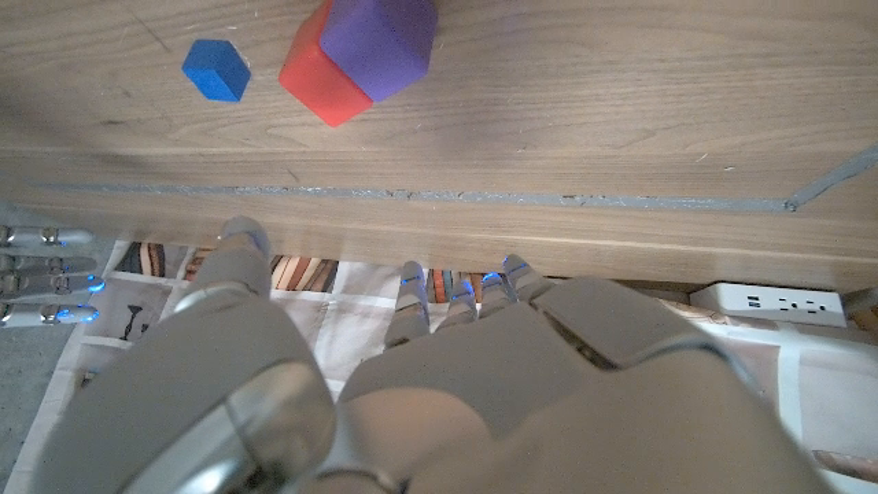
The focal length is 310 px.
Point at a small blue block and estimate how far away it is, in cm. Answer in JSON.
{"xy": [217, 72], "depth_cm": 20.0}
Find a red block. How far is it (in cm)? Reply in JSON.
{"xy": [325, 84], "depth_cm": 16.4}
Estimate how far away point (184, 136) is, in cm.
31.7
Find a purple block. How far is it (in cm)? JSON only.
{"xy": [377, 33], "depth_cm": 13.7}
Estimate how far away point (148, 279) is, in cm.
74.4
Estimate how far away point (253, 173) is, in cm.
36.5
